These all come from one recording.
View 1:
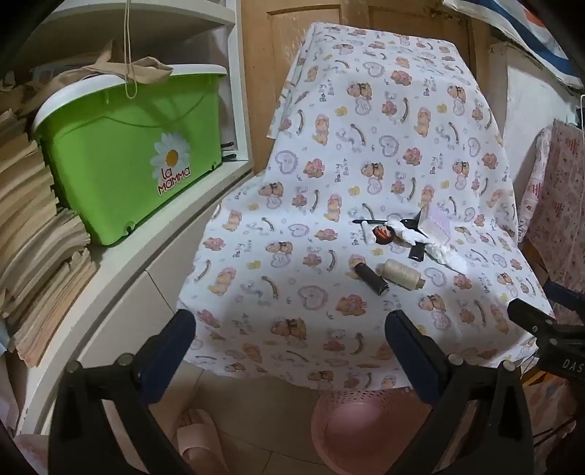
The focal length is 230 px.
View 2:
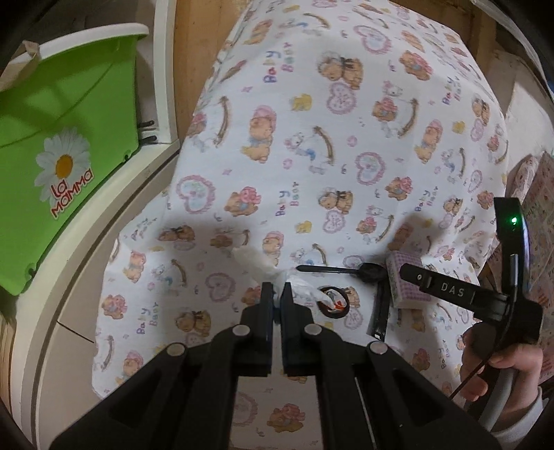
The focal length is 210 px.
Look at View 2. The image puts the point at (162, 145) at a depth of 38 cm.
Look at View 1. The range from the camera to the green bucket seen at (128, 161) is 27 cm.
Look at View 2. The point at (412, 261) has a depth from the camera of 23 cm.
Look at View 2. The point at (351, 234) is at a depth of 24 cm.
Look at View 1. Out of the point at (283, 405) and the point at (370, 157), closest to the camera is the point at (370, 157).
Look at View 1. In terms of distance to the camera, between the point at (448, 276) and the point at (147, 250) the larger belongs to the point at (147, 250).
